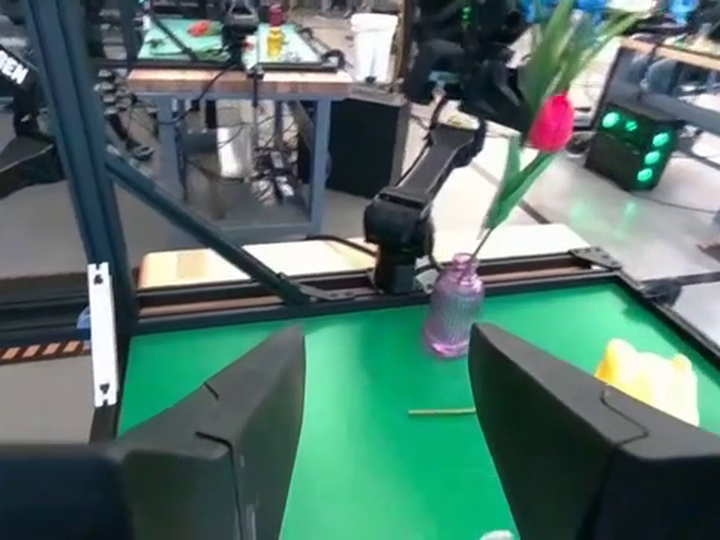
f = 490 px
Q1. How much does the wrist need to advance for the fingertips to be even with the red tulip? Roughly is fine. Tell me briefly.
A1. Roughly 0.39 meters.

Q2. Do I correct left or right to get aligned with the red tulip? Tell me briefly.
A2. Right.

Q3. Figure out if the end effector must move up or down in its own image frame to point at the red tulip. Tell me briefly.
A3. Up, as the camera sees it.

